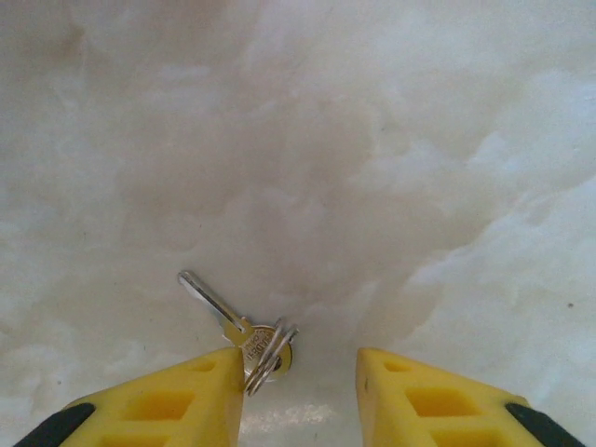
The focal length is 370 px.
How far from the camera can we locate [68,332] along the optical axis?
0.10m

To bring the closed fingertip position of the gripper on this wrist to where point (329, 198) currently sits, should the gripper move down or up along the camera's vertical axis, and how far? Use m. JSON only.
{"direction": "up", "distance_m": 0.043}

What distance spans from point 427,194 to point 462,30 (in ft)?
0.14

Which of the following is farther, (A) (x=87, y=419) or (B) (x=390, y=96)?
(B) (x=390, y=96)

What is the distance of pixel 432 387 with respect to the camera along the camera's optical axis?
0.233ft

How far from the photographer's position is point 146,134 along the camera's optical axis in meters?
0.10

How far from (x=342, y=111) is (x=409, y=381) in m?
0.07

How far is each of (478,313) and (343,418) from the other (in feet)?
0.16

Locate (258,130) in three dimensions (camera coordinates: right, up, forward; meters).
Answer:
(-0.011, 0.026, 0.098)

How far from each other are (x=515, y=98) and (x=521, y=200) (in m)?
0.03

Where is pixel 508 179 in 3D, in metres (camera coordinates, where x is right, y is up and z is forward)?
(0.055, 0.013, 0.096)

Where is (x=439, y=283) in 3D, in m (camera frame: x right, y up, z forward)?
(0.038, -0.015, 0.099)

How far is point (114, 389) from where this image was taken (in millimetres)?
69

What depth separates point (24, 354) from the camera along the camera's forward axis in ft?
0.35

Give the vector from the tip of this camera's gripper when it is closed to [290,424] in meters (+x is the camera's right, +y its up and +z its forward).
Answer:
(-0.003, -0.021, 0.011)

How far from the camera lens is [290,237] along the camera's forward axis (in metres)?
0.10

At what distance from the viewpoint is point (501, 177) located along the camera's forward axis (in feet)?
0.31

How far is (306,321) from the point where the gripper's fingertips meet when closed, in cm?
1.3

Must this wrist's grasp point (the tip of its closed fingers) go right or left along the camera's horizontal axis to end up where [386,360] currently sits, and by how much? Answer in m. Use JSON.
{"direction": "right", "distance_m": 0.019}

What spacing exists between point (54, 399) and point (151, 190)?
0.07 m

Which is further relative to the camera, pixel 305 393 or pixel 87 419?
pixel 305 393

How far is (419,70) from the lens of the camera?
94mm

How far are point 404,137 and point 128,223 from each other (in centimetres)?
7.9

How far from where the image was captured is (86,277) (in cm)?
10.4
